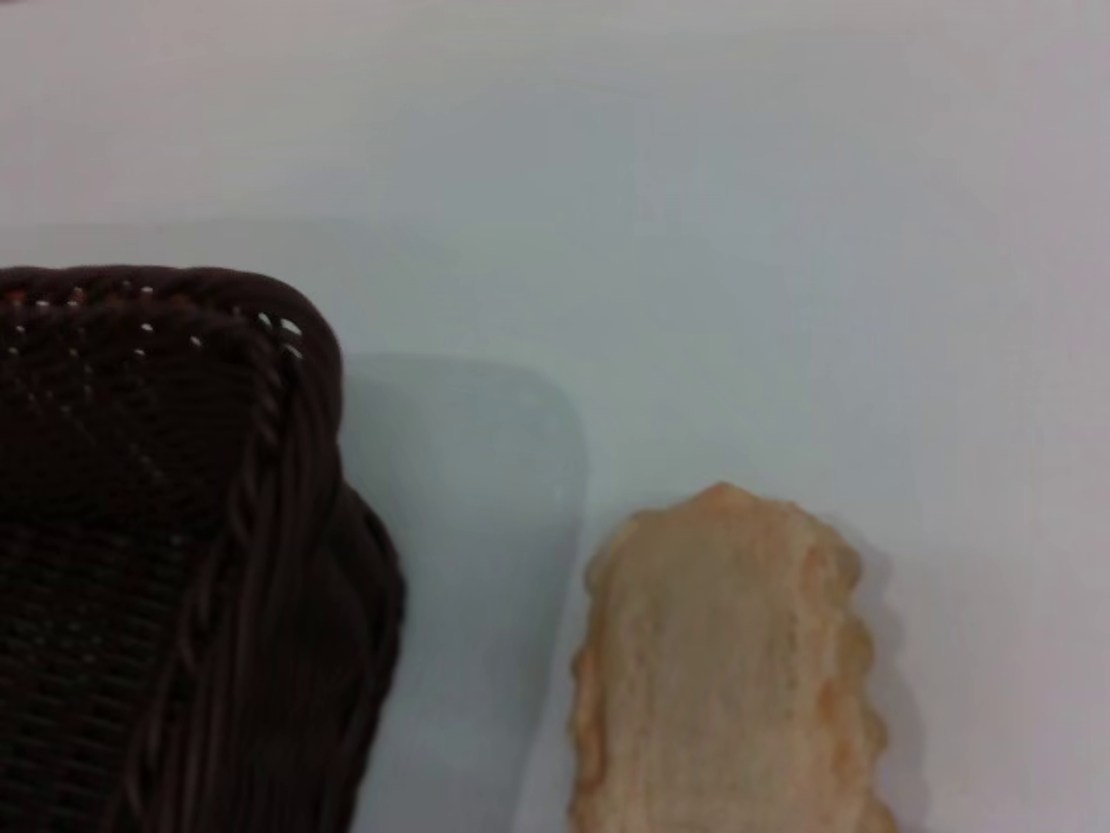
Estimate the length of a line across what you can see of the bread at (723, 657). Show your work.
Physical size ≈ 6.3 cm
Edge pixels: (574, 657), (874, 657)
Apparent size = 874 - 574 = 300 px
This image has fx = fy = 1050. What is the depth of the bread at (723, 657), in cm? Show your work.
Distance from the camera = focal length · physical size / apparent size = 1050 · 6.3 / 300 = 22.1 cm
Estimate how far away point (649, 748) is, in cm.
20.9
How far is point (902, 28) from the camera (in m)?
0.340
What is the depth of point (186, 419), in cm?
27.0
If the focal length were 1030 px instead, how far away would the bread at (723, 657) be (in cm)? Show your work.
Distance from the camera = focal length · physical size / apparent size = 1030 · 6.3 / 300 = 21.6 cm
